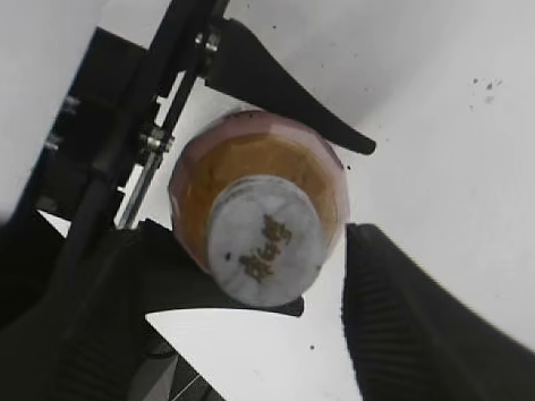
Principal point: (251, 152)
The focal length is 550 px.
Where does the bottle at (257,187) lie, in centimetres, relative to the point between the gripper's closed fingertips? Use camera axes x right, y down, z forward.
(0.3, -1.7, 1.2)
